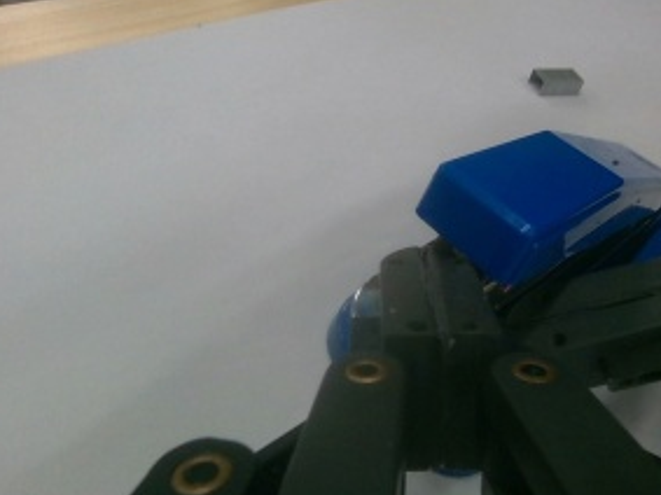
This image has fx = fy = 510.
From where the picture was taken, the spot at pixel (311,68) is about 10 inches away.
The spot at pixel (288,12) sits 11 inches from the camera.
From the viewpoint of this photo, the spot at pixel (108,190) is 7 inches away.
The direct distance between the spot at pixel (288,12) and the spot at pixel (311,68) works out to 2 inches.
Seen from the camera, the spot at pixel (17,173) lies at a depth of 7 inches.
